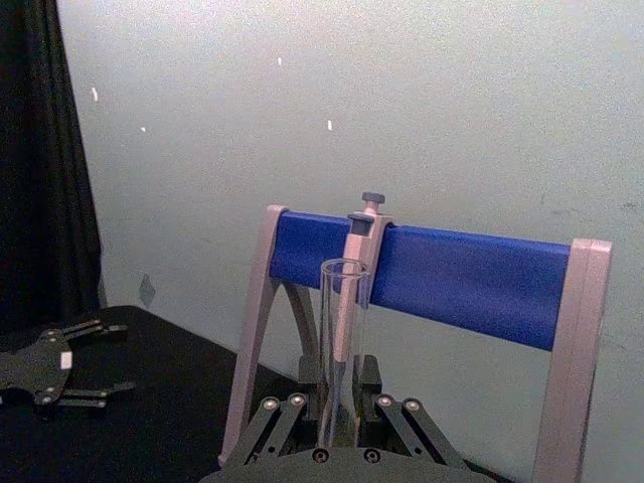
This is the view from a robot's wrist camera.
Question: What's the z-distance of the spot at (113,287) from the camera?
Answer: About 93.7cm from the camera.

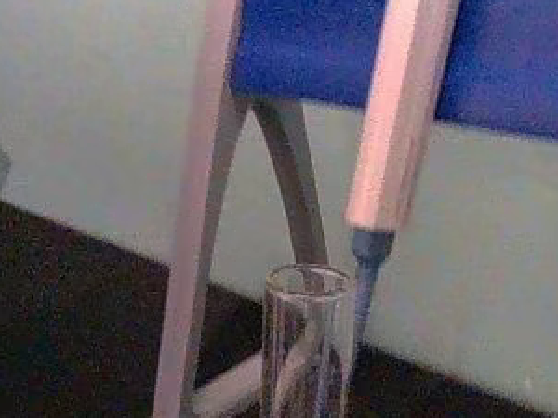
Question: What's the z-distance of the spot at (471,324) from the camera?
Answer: About 47.4cm from the camera.

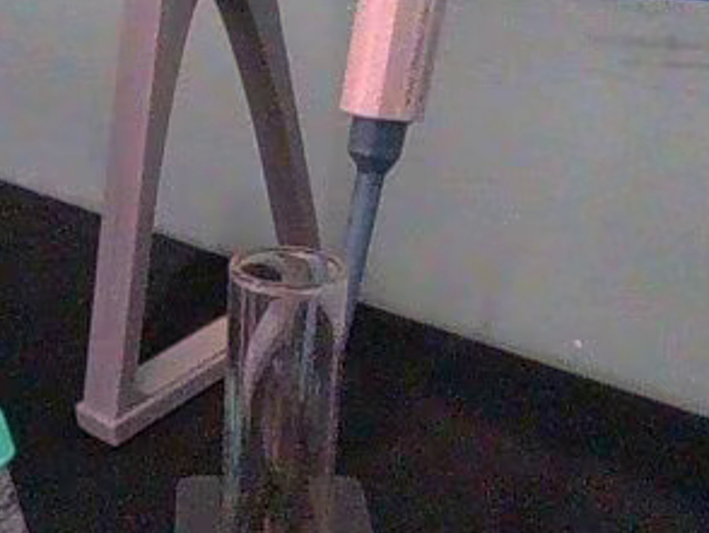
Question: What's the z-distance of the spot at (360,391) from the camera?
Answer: About 45.3cm from the camera.

